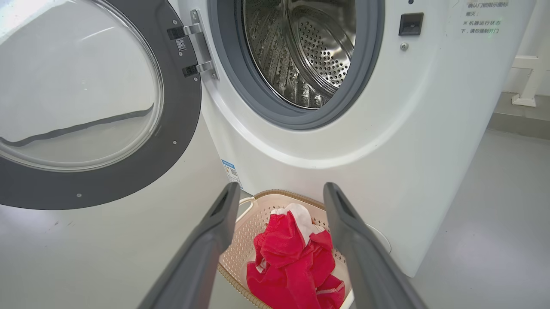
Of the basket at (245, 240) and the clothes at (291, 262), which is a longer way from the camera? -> basket
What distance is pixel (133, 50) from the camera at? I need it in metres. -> 0.390
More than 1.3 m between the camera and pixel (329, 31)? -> no
